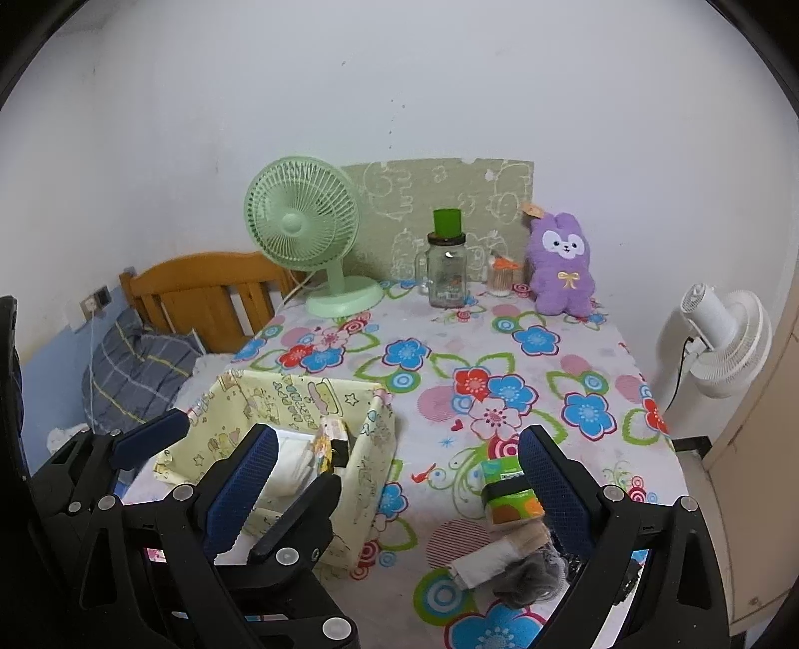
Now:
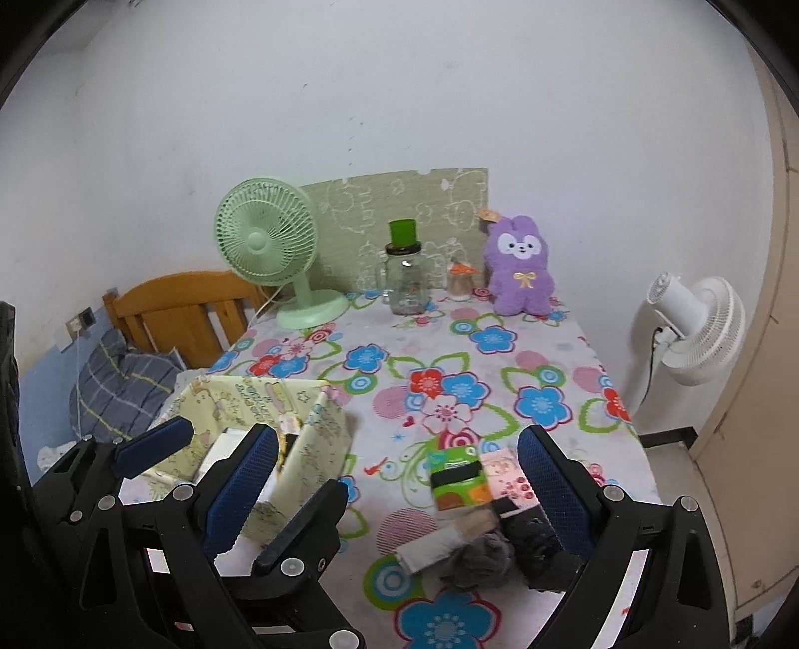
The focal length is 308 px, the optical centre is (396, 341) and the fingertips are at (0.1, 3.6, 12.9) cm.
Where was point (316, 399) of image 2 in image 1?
[369, 403]
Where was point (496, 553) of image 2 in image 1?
[554, 569]
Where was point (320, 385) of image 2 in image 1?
[373, 388]
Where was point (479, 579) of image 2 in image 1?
[538, 595]
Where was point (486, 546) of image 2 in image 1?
[546, 563]
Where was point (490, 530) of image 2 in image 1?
[545, 544]
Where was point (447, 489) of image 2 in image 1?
[502, 502]
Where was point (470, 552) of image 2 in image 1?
[533, 570]
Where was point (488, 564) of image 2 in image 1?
[549, 582]
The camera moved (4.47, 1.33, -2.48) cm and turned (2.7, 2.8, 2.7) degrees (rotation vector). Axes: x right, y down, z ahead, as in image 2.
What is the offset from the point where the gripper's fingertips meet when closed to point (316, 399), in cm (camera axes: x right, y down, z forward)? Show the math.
Match in image 1: (369, 403)
Lens distortion: small
Corrected for the turn = (369, 403) rotated by (-2.7, -2.8, -2.7) degrees = (357, 420)
Disparity in x = 357 - 316 = 41 px
Pixels from centre = 357 - 396 = -39 px
Depth = (focal length * move right - pixels from centre * move ahead) / disparity = (308 * 4.47 - (-39) * (-2.48)) / 41 = (1376.76 - 96.72) / 41 = 1280.04 / 41 = 31.2 cm
Right of the camera: about -8.4 cm
Down from the camera: about 6.0 cm
Offset = (right, down, depth) - fingertips = (-8.4, 6.0, 31.2) - (0.1, 3.6, 12.9) = (-8.5, 2.4, 18.3) cm
Would the fingertips close on that exact spot? no
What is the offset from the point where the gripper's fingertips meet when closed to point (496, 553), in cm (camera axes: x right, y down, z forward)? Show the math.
Match in image 1: (554, 569)
Lens distortion: too large to triangulate
Depth: about 18.7 cm
Right of the camera: about 7.7 cm
Down from the camera: about 16.3 cm
Offset = (right, down, depth) - fingertips = (7.7, 16.3, 18.7) - (0.1, 3.6, 12.9) = (7.6, 12.7, 5.8) cm
Would the fingertips close on that exact spot? no
